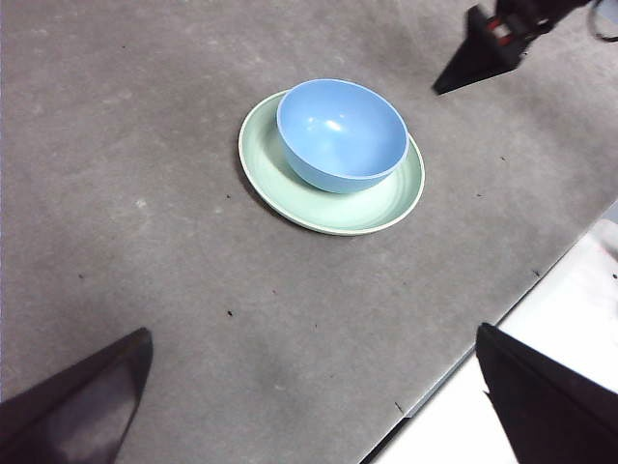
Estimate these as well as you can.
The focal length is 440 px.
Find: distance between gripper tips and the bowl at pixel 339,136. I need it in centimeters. Roughly 39.7 centimeters.
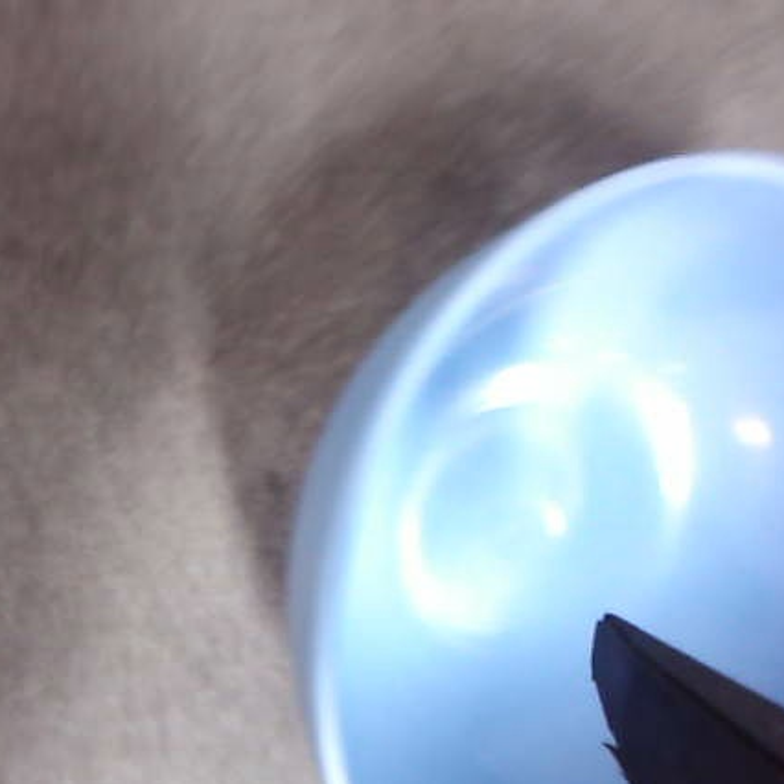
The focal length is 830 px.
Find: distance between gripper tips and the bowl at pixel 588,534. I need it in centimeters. Roughly 7.9 centimeters.
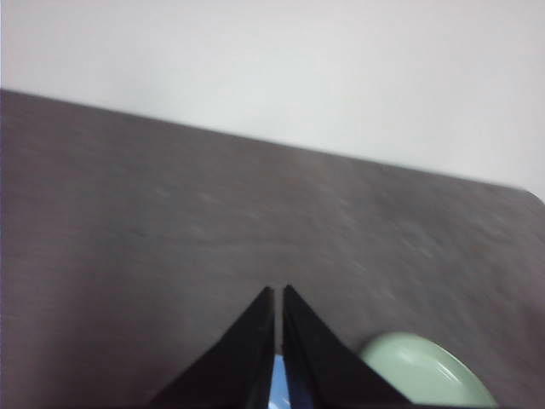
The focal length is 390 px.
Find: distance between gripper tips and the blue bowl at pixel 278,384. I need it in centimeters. Roughly 33.1 centimeters.
